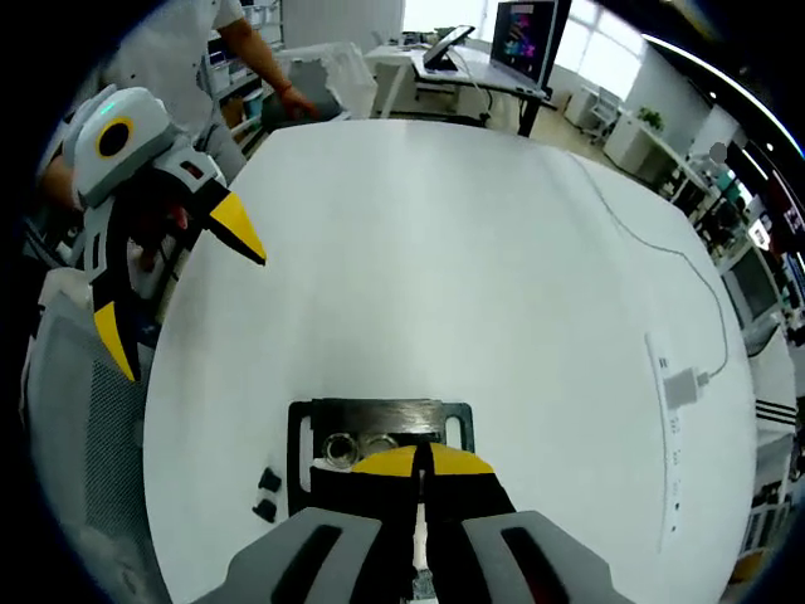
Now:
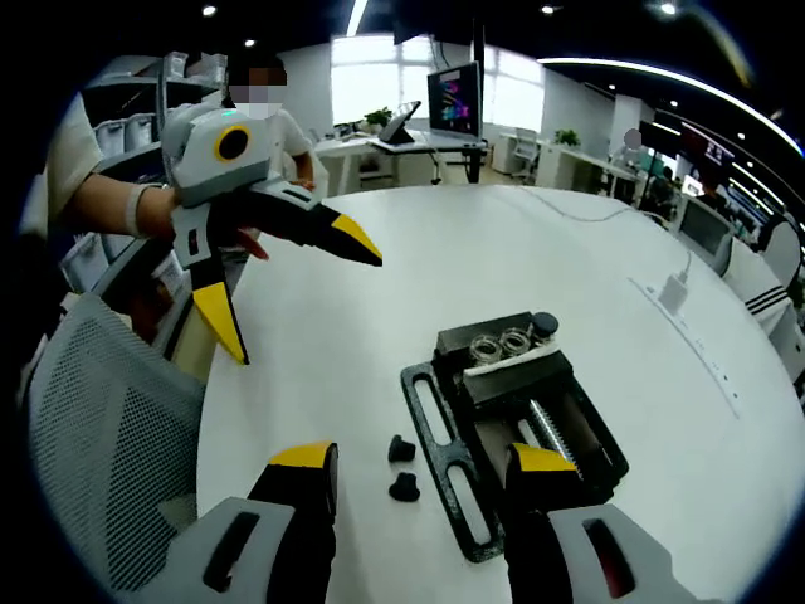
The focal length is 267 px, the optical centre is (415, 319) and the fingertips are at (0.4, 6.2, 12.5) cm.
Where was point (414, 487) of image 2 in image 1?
[273, 515]
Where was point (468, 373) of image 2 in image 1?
[316, 463]
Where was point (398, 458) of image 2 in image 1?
[265, 486]
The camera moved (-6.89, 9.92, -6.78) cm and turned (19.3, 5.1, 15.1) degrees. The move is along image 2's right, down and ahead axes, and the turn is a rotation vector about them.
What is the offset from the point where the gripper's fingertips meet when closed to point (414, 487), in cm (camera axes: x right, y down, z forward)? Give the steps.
Same point in image 1: (273, 515)
Lens distortion: too large to triangulate
Depth by eye ≈ 13.7 cm
Right of the camera ≈ -0.1 cm
Down from the camera ≈ 10.0 cm
From the fingertips = (right, down, depth) - fingertips = (-0.1, 10.0, 13.7) - (0.4, 6.2, 12.5) = (-0.5, 3.8, 1.2) cm
Between the fingers? no
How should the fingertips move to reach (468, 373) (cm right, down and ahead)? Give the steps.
Same point in image 1: (316, 463)
Lens distortion: too large to triangulate
Depth by eye ≈ 15.4 cm
Right of the camera ≈ 3.2 cm
Down from the camera ≈ 3.2 cm
From the fingertips = (right, down, depth) - fingertips = (3.2, 3.2, 15.4) - (0.4, 6.2, 12.5) = (2.8, -3.0, 2.9) cm
Between the fingers? no
